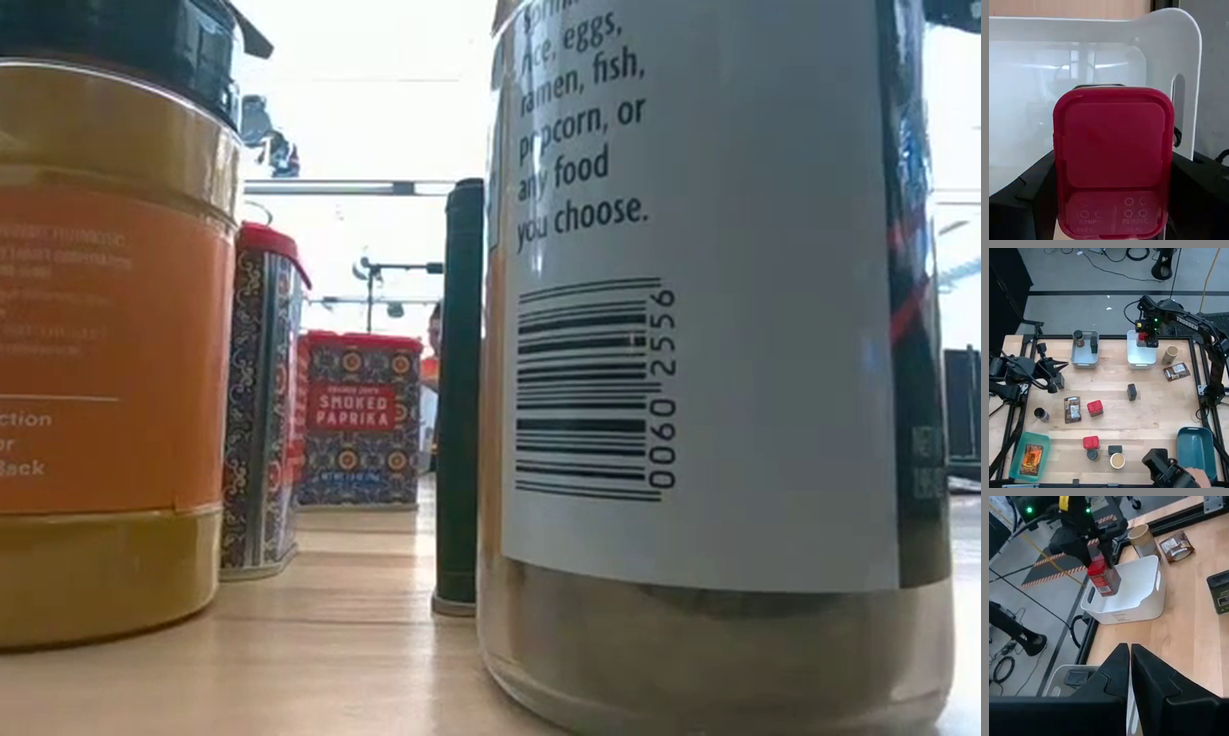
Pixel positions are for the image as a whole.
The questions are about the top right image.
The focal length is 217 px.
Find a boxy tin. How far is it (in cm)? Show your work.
Pixel: (1113, 160)
Opposite edges: (1055, 163), (1171, 163)
Apparent size = 1171 − 1055 = 116 px
True size ≈ 4.6 cm
Depth = focal length × true size / apparent size = 217 × 4.6 / 116 = 8.6 cm
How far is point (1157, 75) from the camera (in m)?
0.175
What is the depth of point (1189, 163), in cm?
8.9
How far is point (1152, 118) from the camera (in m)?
0.080
